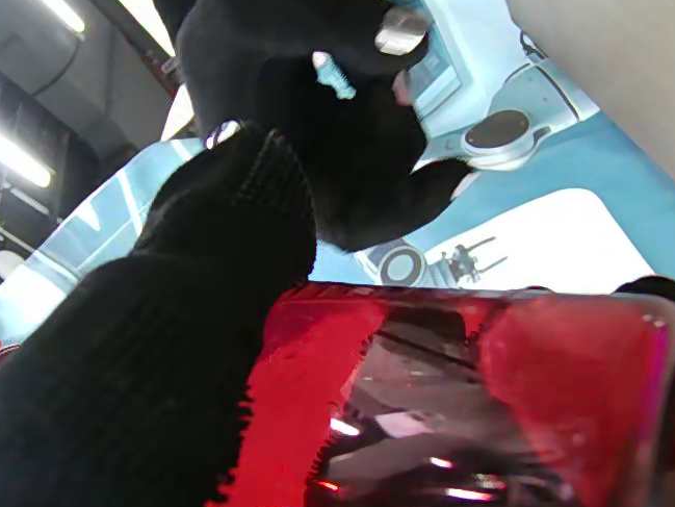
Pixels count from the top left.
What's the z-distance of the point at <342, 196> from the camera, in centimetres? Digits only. 23.2
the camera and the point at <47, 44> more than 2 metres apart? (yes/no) Yes
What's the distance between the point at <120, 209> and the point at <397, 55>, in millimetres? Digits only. 1049
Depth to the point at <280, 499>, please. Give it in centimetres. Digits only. 8.3
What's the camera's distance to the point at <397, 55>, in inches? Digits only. 7.4
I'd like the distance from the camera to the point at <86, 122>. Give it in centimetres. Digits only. 444.8
